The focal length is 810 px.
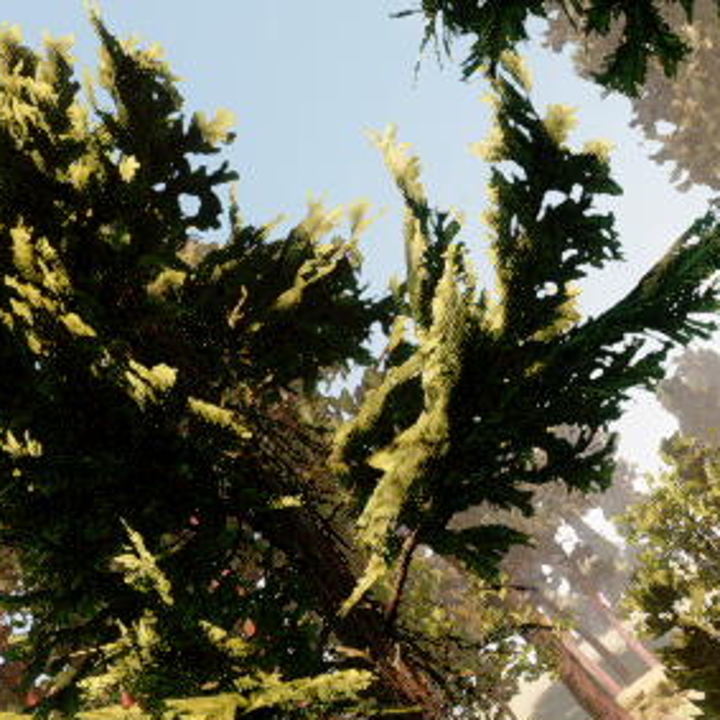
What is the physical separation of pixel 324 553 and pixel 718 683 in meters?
15.4

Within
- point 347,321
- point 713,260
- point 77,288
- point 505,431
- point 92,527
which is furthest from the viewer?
point 347,321

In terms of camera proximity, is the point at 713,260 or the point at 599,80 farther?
the point at 713,260

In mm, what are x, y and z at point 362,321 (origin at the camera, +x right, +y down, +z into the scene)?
(71, -318, 8304)

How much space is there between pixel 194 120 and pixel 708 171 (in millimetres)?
74760

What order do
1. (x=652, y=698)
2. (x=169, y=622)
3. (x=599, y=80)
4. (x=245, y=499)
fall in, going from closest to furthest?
1. (x=599, y=80)
2. (x=169, y=622)
3. (x=245, y=499)
4. (x=652, y=698)

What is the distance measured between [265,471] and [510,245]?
2.93m

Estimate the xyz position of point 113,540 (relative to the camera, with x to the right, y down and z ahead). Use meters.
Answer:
(-1.61, 1.24, 5.53)

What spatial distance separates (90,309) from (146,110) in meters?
2.10

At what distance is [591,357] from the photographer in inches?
190

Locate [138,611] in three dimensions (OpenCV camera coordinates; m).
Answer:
(-1.78, 2.10, 6.69)

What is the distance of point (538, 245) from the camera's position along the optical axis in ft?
14.8

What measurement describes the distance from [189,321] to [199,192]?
124cm

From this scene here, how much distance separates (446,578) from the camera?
227 feet

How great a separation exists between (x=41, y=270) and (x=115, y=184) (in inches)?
37.2

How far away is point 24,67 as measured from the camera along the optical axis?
378 inches

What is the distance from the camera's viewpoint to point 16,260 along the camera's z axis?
5536mm

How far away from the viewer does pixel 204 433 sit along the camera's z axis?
22.0 ft

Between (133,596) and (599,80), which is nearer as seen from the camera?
(599,80)

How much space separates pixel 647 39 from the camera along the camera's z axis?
342 cm

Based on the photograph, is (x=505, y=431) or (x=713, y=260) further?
(x=505, y=431)

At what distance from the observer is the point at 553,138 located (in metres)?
4.38

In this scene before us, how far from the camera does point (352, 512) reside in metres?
6.41
